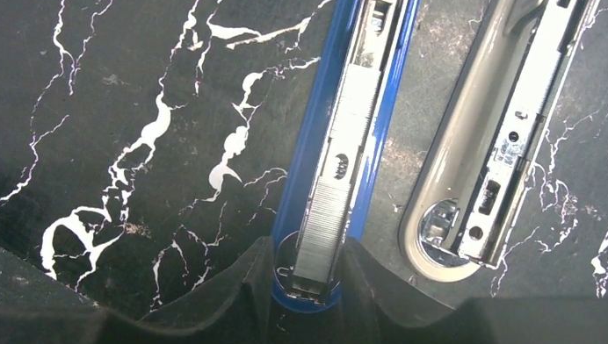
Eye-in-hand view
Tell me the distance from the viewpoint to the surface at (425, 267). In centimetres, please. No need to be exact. 16 cm
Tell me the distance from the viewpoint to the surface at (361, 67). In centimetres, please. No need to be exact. 14 cm
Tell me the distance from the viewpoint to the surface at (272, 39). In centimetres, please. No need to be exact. 16 cm
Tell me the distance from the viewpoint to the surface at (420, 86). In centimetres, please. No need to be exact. 16 cm
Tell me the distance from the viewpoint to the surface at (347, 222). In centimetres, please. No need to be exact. 14 cm
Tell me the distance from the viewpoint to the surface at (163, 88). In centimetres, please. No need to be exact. 16 cm
